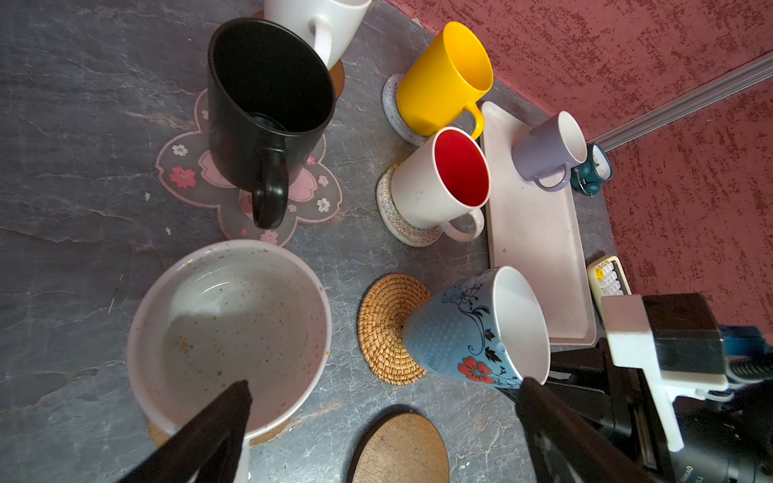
The planar move that aligns the end effector with the pink flower coaster located at (191, 178) is 15.7 cm to the left and 2.8 cm up.
The beige woven coaster located at (398, 292) lies roughly 21.0 cm from the fingertips.
For the fingers to line up with the speckled white cup located at (232, 317), the hand should shift 11.5 cm to the left.
